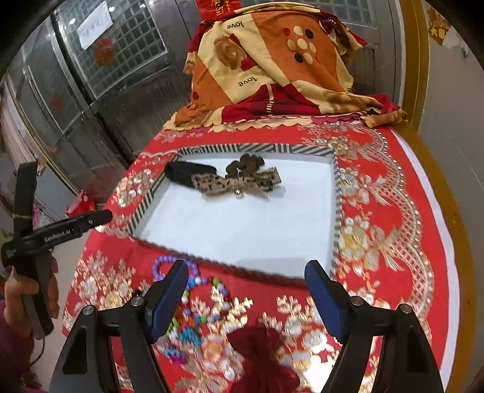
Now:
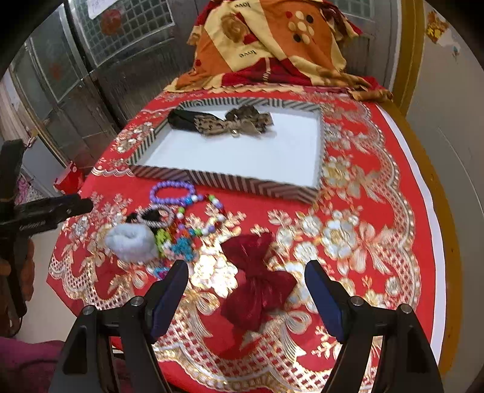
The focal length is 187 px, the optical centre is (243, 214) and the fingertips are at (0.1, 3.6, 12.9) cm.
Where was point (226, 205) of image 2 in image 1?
[232, 291]
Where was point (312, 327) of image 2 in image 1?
out of view
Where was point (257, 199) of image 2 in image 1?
[265, 285]
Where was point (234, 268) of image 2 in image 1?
[241, 357]
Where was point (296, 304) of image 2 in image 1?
[302, 388]
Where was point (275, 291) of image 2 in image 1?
[282, 383]
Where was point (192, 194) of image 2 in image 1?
[196, 276]
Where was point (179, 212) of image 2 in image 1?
[184, 296]
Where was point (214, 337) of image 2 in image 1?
out of view
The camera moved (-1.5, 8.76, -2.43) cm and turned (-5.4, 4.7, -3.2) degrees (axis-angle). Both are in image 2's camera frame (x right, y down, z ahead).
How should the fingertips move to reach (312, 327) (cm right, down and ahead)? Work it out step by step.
In image 1: out of view, so can't triangulate
Depth ≈ 16.5 cm
Right of the camera ≈ 7.4 cm
Down from the camera ≈ 12.2 cm
Offset = (right, down, depth) - fingertips = (7.4, 12.2, 16.5) - (0.1, 3.6, 12.9) = (7.3, 8.6, 3.6) cm
If I closed now, would that point be between the fingertips? no
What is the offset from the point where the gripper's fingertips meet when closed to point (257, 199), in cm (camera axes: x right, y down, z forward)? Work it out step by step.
In image 1: (265, 285)
Lens distortion: small
Corrected for the turn = (265, 285) rotated by (5.4, -4.7, 3.2) degrees = (246, 266)
Shift in y = 266 - 199 = 67 px
Pixels from centre = 266 - 214 = 52 px
Depth = (focal length · move down - pixels from centre · move ahead) / shift = (187 · 8.76 - 52 · (-2.43)) / 67 = (1638.12 - (-126.36)) / 67 = 1764.48 / 67 = 26.3 cm
Right of the camera = (x - centre x) · depth / focal length = (257 - 243) · 26.3 / 187 = 2.0 cm
Down from the camera = (y - centre y) · depth / focal length = (199 - 214) · 26.3 / 187 = -2.1 cm
Offset = (right, down, depth) - fingertips = (2.0, -2.1, 26.3) - (0.1, 3.6, 12.9) = (1.9, -5.7, 13.4) cm
If I closed now, would that point be between the fingertips? no
